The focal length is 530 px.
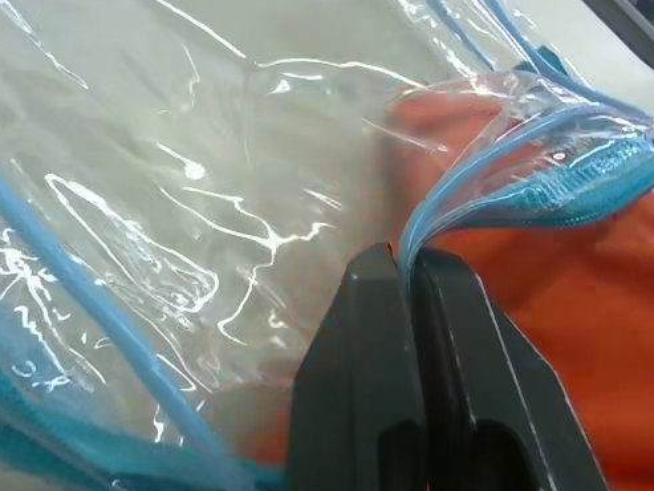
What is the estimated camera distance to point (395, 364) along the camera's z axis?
0.203 ft

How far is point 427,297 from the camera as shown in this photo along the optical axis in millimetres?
75

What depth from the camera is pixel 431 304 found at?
74 mm

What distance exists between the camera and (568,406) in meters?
0.06

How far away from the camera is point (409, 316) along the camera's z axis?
0.07 m

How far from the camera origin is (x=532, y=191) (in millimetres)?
89

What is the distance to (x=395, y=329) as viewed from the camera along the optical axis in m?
0.07

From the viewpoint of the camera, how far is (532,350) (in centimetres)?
6.8

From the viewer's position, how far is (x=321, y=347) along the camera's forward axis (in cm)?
7.0
